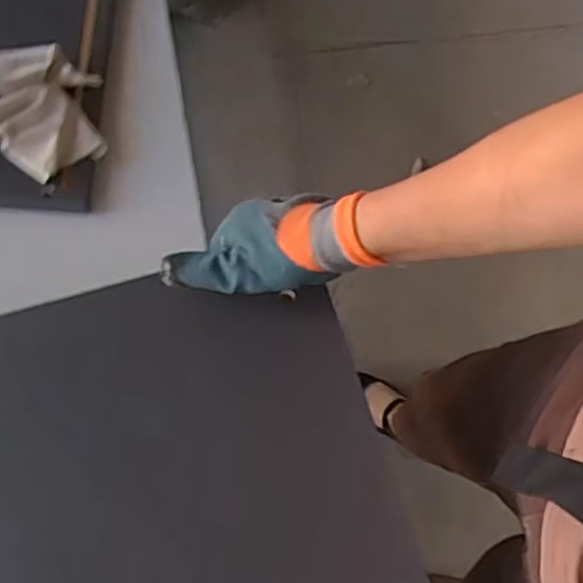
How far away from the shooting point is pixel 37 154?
588 millimetres

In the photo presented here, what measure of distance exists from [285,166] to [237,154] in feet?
0.413

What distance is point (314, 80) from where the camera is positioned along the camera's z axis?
5.413 feet

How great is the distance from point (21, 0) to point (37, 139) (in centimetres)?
49.4

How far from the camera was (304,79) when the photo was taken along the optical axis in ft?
5.405

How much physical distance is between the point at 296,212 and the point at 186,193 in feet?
0.511

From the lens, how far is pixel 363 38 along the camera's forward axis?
1.706 m

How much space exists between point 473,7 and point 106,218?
1507 mm

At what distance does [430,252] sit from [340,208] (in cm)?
6.6

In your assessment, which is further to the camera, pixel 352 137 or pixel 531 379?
pixel 352 137

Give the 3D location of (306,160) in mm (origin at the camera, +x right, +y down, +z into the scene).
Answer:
(37, -327, 1782)

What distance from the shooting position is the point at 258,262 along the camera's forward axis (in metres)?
0.491

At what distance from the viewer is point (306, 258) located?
0.486m

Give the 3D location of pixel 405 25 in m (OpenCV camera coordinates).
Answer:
(0.271, -0.635, 1.740)

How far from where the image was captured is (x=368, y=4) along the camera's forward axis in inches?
67.82

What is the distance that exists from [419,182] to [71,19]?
73.9cm

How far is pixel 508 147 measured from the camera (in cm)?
41.9

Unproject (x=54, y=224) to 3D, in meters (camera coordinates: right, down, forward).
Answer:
(-0.202, -0.057, 0.588)

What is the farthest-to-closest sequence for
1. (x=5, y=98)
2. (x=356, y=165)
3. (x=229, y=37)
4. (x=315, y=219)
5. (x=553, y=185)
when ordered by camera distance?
(x=356, y=165)
(x=229, y=37)
(x=5, y=98)
(x=315, y=219)
(x=553, y=185)

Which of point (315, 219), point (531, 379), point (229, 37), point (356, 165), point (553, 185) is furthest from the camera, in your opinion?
point (356, 165)

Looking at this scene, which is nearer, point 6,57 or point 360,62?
point 6,57

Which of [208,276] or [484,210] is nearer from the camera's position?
[484,210]

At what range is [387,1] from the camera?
174.3 cm
